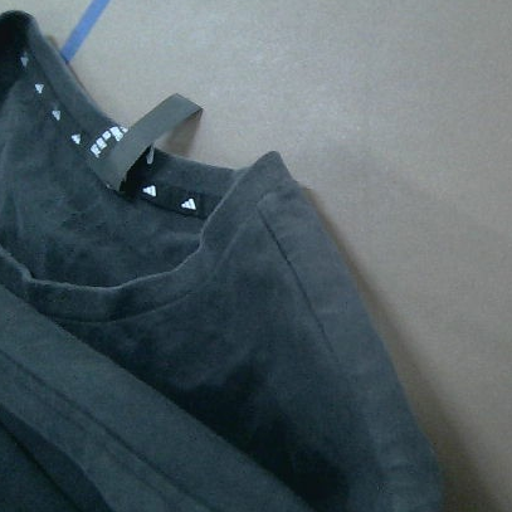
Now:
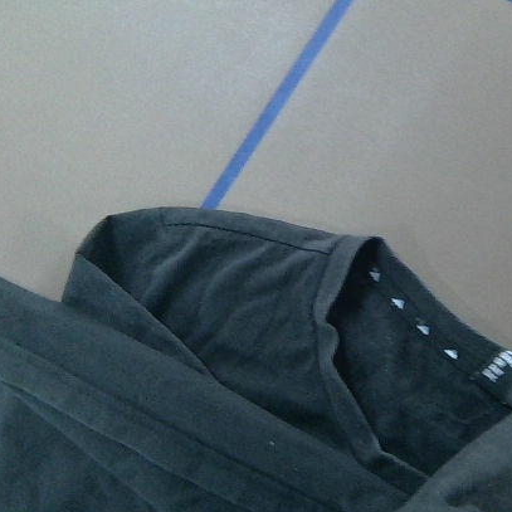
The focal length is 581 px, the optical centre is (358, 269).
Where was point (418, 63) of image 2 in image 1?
out of view
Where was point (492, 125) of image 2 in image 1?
out of view
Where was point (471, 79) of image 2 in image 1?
out of view
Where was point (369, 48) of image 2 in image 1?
out of view
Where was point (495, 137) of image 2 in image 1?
out of view
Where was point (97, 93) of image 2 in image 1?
out of view
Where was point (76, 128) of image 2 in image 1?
out of view
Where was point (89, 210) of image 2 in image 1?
out of view
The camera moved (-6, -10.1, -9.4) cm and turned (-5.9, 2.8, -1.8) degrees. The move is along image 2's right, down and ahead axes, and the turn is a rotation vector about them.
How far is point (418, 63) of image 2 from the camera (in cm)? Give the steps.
Match in image 1: out of view, so can't triangulate
Depth ~ 34.7 cm
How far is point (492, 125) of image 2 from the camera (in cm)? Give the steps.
Match in image 1: out of view, so can't triangulate
Depth ~ 33.3 cm
